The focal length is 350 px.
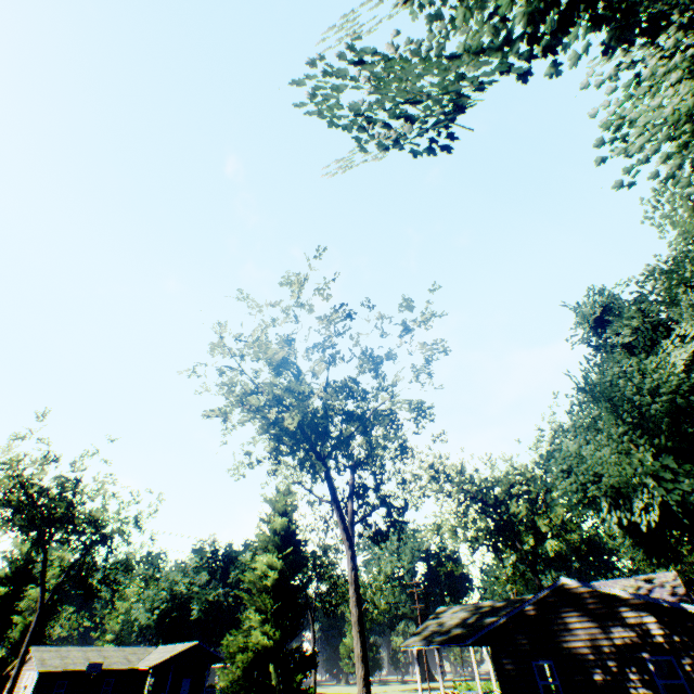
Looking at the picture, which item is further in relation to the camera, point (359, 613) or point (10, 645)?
point (10, 645)

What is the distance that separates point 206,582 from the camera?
221ft

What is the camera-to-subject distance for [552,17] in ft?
27.9

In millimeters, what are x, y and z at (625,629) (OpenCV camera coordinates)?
(12888, 13089, 16078)

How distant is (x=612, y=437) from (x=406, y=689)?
241 ft

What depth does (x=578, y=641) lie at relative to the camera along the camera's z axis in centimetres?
1691

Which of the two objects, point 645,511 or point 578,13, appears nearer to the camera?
point 578,13

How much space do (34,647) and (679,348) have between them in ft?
226

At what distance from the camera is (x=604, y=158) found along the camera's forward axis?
11250 mm

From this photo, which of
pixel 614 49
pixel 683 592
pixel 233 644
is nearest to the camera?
pixel 614 49

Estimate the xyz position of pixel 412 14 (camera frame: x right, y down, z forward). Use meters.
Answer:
(1.22, -6.17, 6.44)

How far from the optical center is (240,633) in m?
24.9

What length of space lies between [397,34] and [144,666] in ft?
202

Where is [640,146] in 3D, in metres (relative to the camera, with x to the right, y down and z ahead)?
(7.69, -5.25, 9.10)

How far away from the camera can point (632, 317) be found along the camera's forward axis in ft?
76.3

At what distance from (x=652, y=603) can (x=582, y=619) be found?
10.4 ft

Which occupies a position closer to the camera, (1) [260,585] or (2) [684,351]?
(2) [684,351]

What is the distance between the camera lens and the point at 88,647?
44.4 metres

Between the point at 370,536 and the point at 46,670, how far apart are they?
43.4 metres

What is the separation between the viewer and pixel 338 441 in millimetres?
18859

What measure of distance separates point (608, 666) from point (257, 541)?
23.3 metres

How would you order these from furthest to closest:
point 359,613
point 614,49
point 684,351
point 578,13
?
1. point 684,351
2. point 359,613
3. point 578,13
4. point 614,49

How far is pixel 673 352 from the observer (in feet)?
60.3
